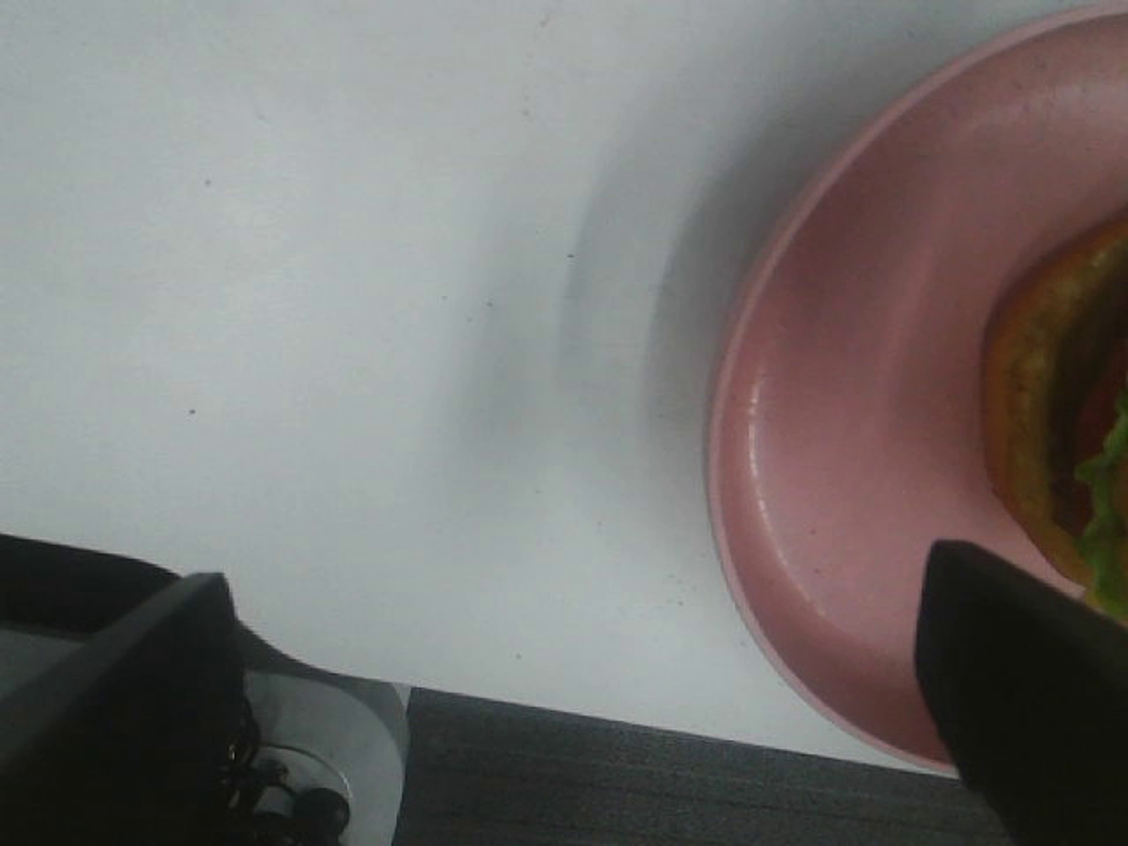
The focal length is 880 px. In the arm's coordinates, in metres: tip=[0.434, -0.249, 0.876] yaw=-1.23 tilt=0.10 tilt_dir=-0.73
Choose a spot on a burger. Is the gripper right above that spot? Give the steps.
Burger: at (1056, 415)
Where the gripper would land: (515, 370)
Gap right in the image ≈ 0.141 m
Gap up in the image ≈ -0.010 m
Image right, in the arm's axes = (cos(yaw), sin(yaw)) = (cos(-1.23), sin(-1.23)) = (0.334, -0.942)
Image up, in the arm's axes = (-sin(yaw), cos(yaw)) = (0.942, 0.334)
Move = gap right * image right + gap up * image up = 0.141 * (0.334, -0.942) + (-0.010) * (0.942, 0.334) = (0.038, -0.136) m
Target = tip + move = (0.434, -0.249) + (0.038, -0.136) = (0.472, -0.385) m
Length of the move = sqrt(0.038^2 + (-0.136)^2) = 0.141 m
Lined up (within 0.02 m)? 0.141 >= 0.02, so no
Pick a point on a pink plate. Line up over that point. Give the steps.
Pink plate: at (846, 478)
Where the gripper would land: (515, 370)
Gap right in the image ≈ 0.092 m
Gap up in the image ≈ -0.031 m
Image right, in the arm's axes = (cos(yaw), sin(yaw)) = (cos(-1.23), sin(-1.23)) = (0.334, -0.942)
Image up, in the arm's axes = (-sin(yaw), cos(yaw)) = (0.942, 0.334)
Move = gap right * image right + gap up * image up = 0.092 * (0.334, -0.942) + (-0.031) * (0.942, 0.334) = (0.002, -0.097) m
Target = tip + move = (0.434, -0.249) + (0.002, -0.097) = (0.436, -0.346) m
Length of the move = sqrt(0.002^2 + (-0.097)^2) = 0.097 m
Lined up before moving (within 0.02 m)? 0.097 >= 0.02, so no
